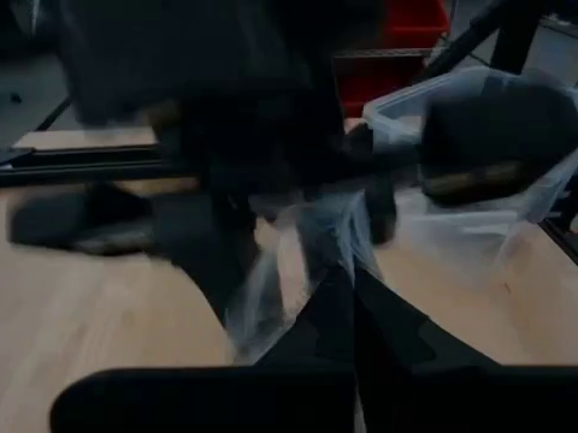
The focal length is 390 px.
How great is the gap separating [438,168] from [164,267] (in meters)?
0.36

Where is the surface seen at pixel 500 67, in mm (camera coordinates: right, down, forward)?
(289, -203, 510)

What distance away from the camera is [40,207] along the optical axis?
14.1cm

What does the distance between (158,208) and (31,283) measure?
361 mm

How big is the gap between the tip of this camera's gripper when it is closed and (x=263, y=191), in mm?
45

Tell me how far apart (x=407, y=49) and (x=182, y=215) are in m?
1.89

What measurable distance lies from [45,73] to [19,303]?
3841mm

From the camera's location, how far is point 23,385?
0.32 m

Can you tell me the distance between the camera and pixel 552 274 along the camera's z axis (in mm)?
397

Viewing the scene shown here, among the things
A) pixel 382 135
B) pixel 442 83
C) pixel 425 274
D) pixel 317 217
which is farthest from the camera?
pixel 442 83

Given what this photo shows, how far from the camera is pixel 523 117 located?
10.6cm

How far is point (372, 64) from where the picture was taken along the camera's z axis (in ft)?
6.03

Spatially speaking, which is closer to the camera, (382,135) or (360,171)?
(360,171)

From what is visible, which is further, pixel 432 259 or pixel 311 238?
pixel 432 259

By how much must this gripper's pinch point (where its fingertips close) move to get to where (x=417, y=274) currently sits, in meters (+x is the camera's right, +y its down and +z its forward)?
(0.118, 0.042, 0.297)

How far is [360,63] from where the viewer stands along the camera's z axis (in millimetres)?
1833

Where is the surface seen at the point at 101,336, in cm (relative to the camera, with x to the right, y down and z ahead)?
(-16.6, 10.7, 35.8)

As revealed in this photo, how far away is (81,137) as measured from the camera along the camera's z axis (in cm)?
66.5

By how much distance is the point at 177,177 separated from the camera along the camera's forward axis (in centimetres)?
57.1

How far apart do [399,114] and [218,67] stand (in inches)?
14.29

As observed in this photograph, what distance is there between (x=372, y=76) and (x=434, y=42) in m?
0.31

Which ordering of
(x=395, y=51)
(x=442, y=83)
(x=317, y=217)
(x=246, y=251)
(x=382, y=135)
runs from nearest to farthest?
(x=317, y=217) < (x=246, y=251) < (x=382, y=135) < (x=442, y=83) < (x=395, y=51)

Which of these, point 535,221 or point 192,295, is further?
point 535,221

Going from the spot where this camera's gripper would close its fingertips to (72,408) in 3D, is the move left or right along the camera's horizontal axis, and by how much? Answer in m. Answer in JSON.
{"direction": "left", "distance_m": 0.039}

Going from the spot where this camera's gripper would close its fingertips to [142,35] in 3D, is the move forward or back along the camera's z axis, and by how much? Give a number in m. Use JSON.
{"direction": "back", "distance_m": 0.026}

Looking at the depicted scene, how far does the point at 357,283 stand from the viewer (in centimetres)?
9.2

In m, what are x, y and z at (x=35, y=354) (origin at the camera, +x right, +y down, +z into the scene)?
(-0.215, 0.118, 0.345)
